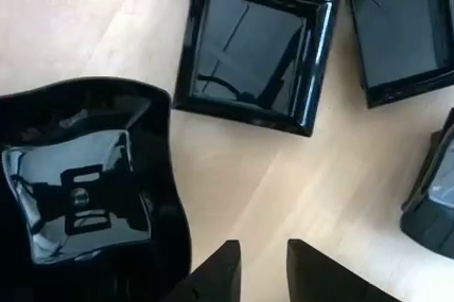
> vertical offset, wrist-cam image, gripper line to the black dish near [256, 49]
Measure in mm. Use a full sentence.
The vertical component of the black dish near [256, 49]'s offset from the gripper axis, in the wrist image, is 64 mm up.
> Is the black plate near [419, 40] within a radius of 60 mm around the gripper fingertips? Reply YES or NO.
NO
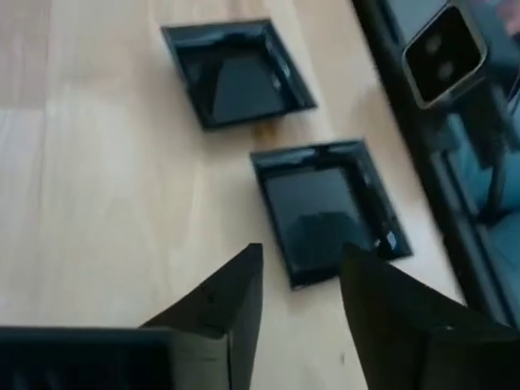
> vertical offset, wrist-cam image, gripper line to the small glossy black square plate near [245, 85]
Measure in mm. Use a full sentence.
The vertical component of the small glossy black square plate near [245, 85]'s offset from the gripper axis, in the wrist image, is 49 mm up.
